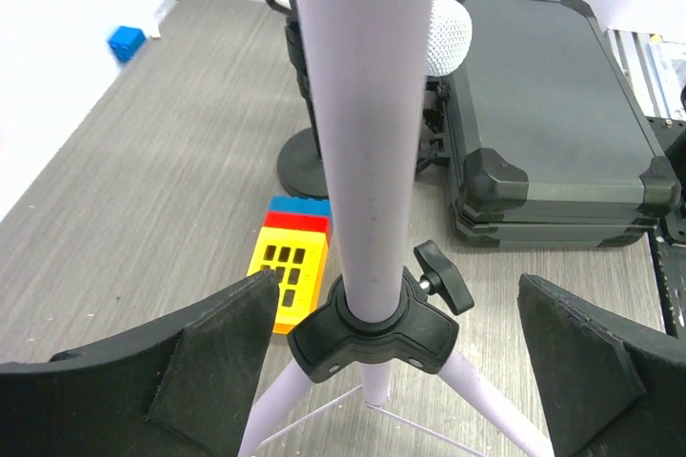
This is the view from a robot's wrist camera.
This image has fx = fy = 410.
Counting the yellow block at (290, 252) and the white microphone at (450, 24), how many lie further right in the image than the white microphone: none or one?
none
Dragging both straight at the camera, does the white microphone reach it before the yellow block at (290, 252)?
yes
If a hand at the photo's centre reaches for the white microphone, does it go right or left?
right
With depth measured from the camera, does `depth(the white microphone) < depth(the yellow block at (290, 252))` hold?
yes
